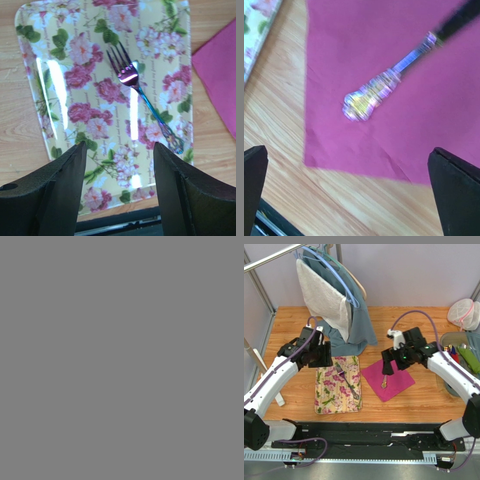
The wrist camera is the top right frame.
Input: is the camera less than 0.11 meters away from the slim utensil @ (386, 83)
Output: No.
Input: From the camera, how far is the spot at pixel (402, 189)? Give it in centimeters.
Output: Looks like 29.0 centimeters.
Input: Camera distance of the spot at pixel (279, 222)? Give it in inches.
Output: I'd estimate 13.6 inches.
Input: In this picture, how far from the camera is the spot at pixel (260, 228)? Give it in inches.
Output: Around 13.8 inches.
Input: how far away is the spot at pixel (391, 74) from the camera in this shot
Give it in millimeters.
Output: About 262 millimeters from the camera.
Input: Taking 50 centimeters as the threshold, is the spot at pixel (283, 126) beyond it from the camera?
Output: No.
